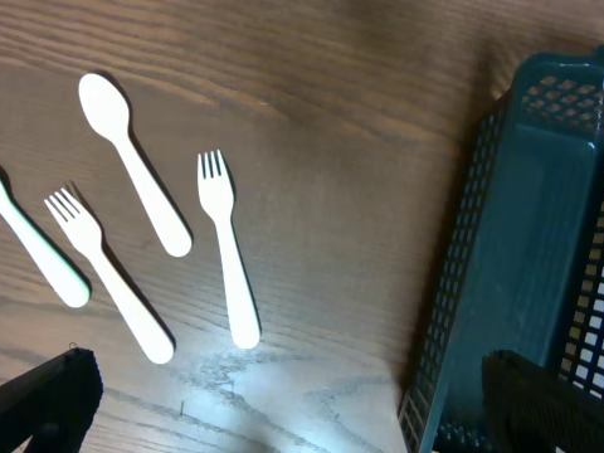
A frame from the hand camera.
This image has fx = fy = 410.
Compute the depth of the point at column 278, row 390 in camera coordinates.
33.0 centimetres
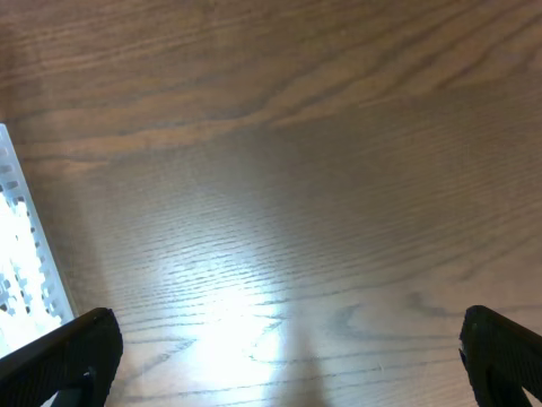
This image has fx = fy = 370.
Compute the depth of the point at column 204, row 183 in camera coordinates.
32.1 centimetres
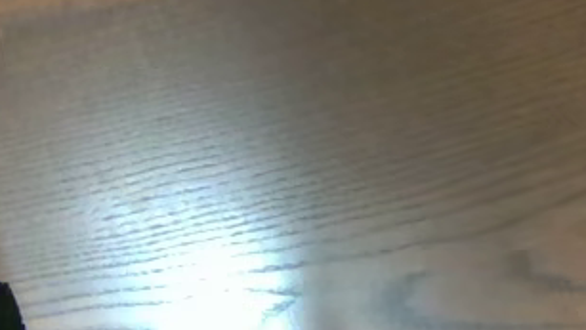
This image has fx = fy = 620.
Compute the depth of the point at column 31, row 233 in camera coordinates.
34.5 centimetres
